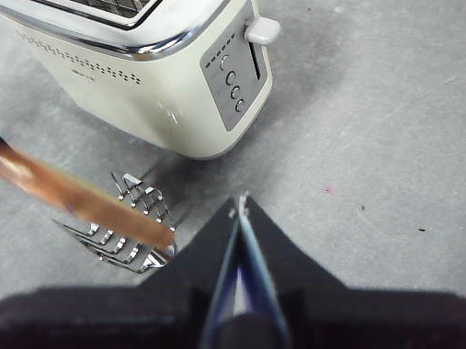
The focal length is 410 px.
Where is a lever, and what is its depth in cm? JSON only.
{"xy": [262, 29], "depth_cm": 36.4}
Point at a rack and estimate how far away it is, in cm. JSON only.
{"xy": [134, 253], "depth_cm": 41.1}
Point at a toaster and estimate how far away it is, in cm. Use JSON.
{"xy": [150, 47], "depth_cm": 31.5}
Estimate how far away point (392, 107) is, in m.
0.448
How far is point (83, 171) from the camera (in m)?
0.481
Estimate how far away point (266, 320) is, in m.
0.079
